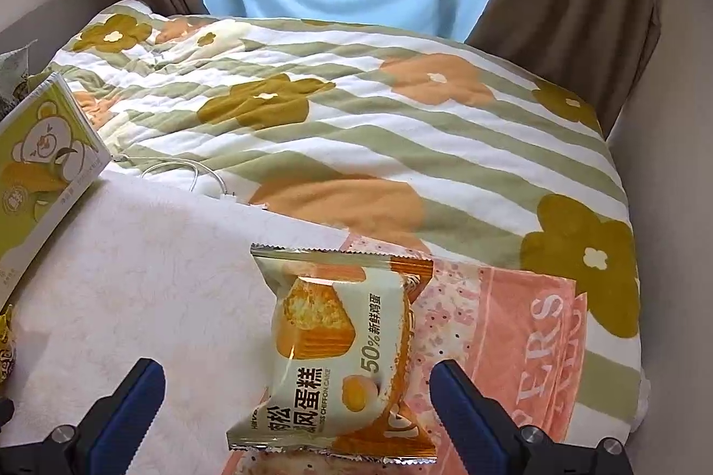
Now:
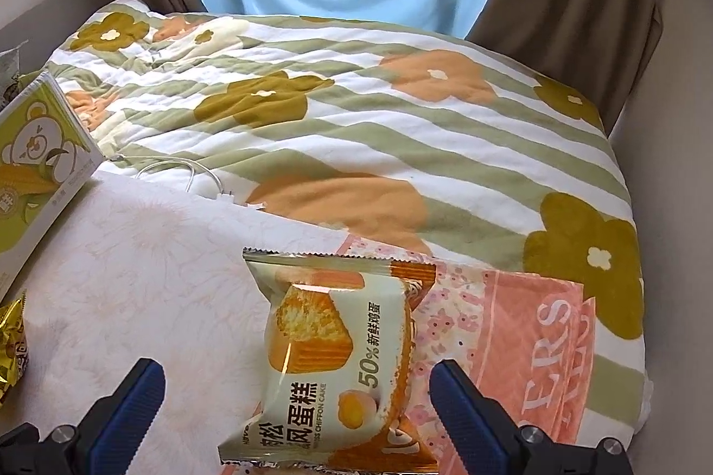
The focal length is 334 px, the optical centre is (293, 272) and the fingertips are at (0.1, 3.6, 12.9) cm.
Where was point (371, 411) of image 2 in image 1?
[372, 395]
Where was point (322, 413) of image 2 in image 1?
[326, 397]
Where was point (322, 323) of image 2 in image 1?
[326, 312]
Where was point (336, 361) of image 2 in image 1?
[340, 348]
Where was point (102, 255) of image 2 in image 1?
[111, 252]
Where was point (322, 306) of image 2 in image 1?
[326, 297]
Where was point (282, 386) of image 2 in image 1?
[289, 371]
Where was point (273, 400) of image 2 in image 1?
[280, 385]
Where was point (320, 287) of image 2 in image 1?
[324, 279]
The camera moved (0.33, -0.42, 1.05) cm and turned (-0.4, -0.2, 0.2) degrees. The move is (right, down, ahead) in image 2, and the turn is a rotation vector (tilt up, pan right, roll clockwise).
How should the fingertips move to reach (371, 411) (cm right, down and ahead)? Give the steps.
Match in image 1: (372, 395)
Lens distortion: too large to triangulate
Depth: about 12.6 cm
Right of the camera: about 3.2 cm
Down from the camera: about 5.7 cm
Offset = (right, down, depth) - fingertips = (3.2, 5.7, 12.6) - (0.1, 3.6, 12.9) = (3.1, 2.1, -0.3) cm
Is that point where the fingertips would close? no
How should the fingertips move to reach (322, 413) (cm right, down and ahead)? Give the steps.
Match in image 1: (326, 397)
Lens distortion: too large to triangulate
Depth: about 12.7 cm
Right of the camera: about 1.1 cm
Down from the camera: about 5.7 cm
Offset = (right, down, depth) - fingertips = (1.1, 5.7, 12.7) - (0.1, 3.6, 12.9) = (1.0, 2.1, -0.2) cm
Is that point where the fingertips would close? no
